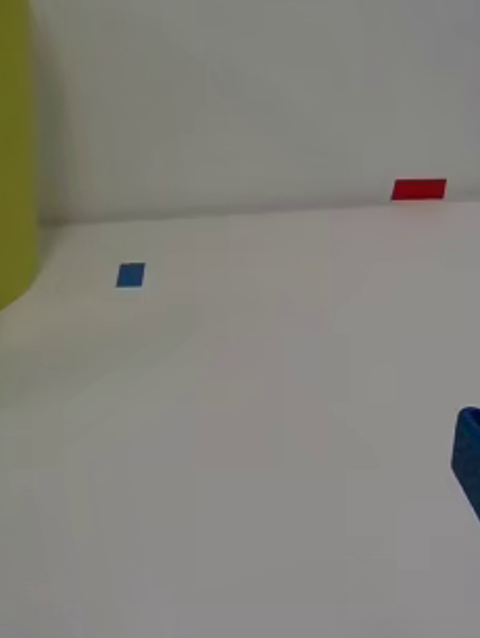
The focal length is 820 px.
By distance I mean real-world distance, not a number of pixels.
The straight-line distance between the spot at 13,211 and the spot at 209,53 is 20.7 cm.
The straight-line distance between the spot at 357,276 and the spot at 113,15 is 27.0 cm.
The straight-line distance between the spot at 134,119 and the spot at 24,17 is 16.4 cm.
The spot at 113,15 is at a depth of 60.0 cm.
